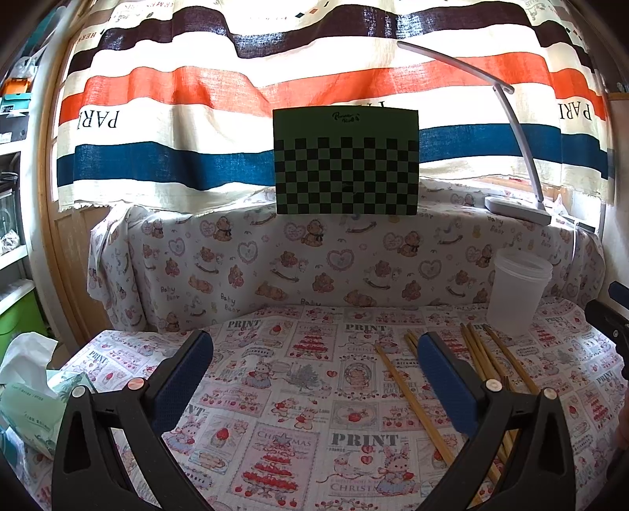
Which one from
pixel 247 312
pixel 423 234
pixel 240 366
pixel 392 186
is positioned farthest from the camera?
pixel 247 312

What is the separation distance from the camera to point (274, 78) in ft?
0.910

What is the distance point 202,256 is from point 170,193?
0.357 feet

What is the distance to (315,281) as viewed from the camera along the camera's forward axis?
0.336m

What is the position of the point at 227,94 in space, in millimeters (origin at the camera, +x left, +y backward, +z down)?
(123, -268, -239)

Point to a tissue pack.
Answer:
(32, 401)

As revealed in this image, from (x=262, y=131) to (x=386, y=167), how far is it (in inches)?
7.34

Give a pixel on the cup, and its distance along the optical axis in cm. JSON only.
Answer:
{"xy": [517, 293], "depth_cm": 22.2}

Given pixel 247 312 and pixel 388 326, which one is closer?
pixel 388 326

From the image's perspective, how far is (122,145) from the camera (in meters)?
0.275

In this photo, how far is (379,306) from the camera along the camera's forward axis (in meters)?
0.346

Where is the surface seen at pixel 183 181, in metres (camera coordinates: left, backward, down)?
(0.195, -0.311, -0.121)

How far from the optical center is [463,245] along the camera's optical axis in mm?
297

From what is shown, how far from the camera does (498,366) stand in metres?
0.195

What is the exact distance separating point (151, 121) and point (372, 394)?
45.8 centimetres

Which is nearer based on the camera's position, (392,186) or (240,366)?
(240,366)

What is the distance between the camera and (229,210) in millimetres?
324

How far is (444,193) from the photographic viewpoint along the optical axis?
1.234ft

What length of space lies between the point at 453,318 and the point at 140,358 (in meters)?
0.433
